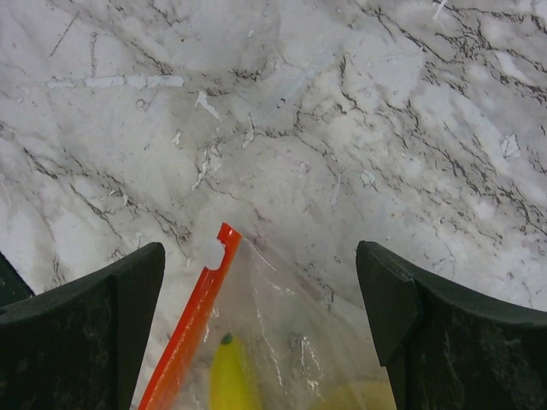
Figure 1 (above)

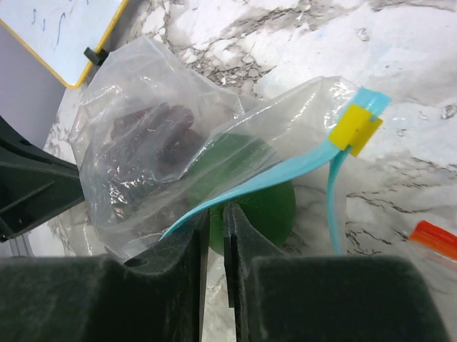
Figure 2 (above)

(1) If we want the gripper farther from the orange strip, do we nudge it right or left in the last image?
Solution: left
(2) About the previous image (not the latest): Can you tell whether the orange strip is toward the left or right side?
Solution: left
